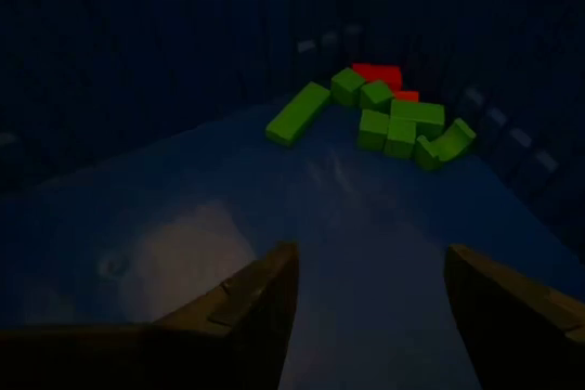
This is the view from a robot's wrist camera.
Prompt: To tow the greenish rectangular block @ x=424, y=113 farther from the green block @ x=286, y=128, which way should the robot drag it, right or left?
Response: right

Prompt: Should someone push the green block @ x=286, y=128 leftward, as the camera sees it, to bring it within the gripper's reach?
Response: no

